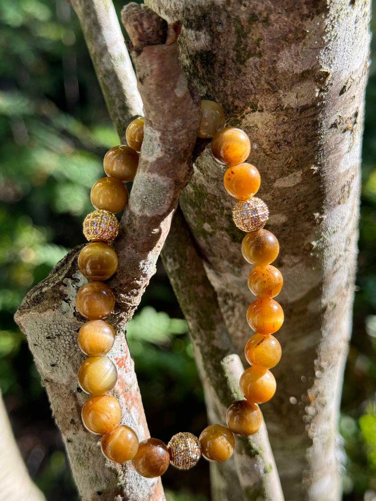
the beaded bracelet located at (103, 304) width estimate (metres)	0.045
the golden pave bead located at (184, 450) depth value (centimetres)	15.4
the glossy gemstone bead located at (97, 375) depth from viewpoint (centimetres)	13.9
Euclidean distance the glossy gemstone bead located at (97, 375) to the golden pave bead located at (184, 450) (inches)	1.2
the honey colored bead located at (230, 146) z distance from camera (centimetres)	13.4
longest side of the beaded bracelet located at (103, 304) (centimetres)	8.4
